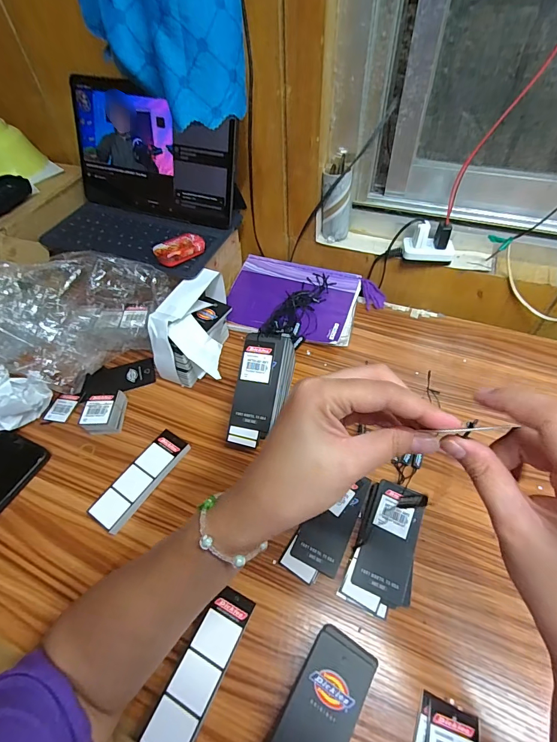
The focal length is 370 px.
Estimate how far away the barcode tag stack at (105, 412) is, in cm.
47.1
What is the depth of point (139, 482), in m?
0.41
